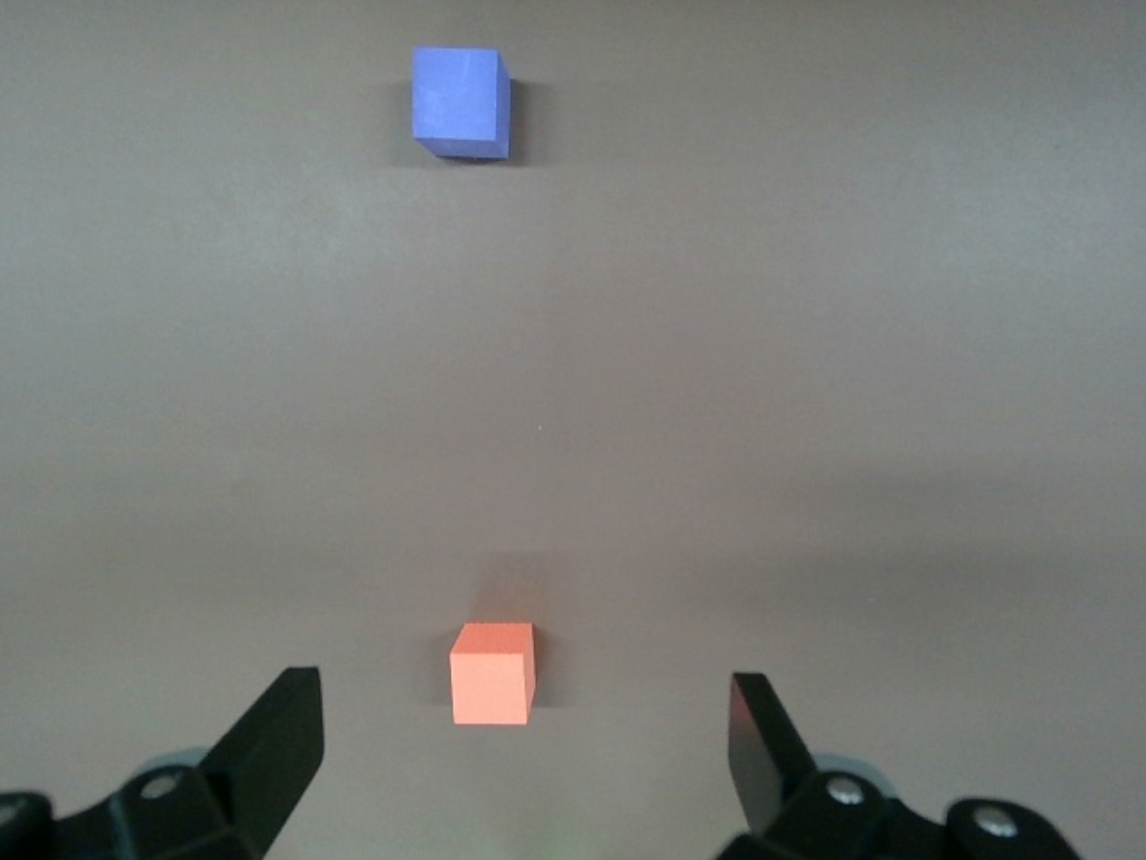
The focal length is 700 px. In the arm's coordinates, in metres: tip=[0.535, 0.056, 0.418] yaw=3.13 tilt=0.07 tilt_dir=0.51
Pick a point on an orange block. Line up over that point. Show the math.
Orange block: at (491, 654)
Going straight down, the gripper lands at: (589, 428)
Gap right in the image ≈ -0.080 m
Gap up in the image ≈ -0.177 m
Image right, in the arm's axes = (cos(yaw), sin(yaw)) = (cos(3.13), sin(3.13)) = (-1.000, 0.012)
Image up, in the arm's axes = (-sin(yaw), cos(yaw)) = (-0.012, -1.000)
Move = gap right × image right + gap up × image up = -0.080 × (-1.000, 0.012) + (-0.177) × (-0.012, -1.000) = (0.082, 0.176) m
Target = tip + move = (0.535, 0.056) + (0.082, 0.176) = (0.617, 0.232) m
Length of the move = √(0.082² + 0.176²) = 0.194 m
Already lined up (within 0.02 m)? 0.194 ≥ 0.02, so no
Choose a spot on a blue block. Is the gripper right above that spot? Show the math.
Blue block: at (459, 81)
Going straight down, the gripper lands at: (589, 428)
Gap right in the image ≈ -0.086 m
Gap up in the image ≈ 0.254 m
Image right, in the arm's axes = (cos(yaw), sin(yaw)) = (cos(3.13), sin(3.13)) = (-1.000, 0.012)
Image up, in the arm's axes = (-sin(yaw), cos(yaw)) = (-0.012, -1.000)
Move = gap right × image right + gap up × image up = -0.086 × (-1.000, 0.012) + 0.254 × (-0.012, -1.000) = (0.083, -0.255) m
Target = tip + move = (0.535, 0.056) + (0.083, -0.255) = (0.618, -0.199) m
Length of the move = √(0.083² + (-0.255)²) = 0.268 m
Lined up (within 0.02 m)? 0.268 ≥ 0.02, so no
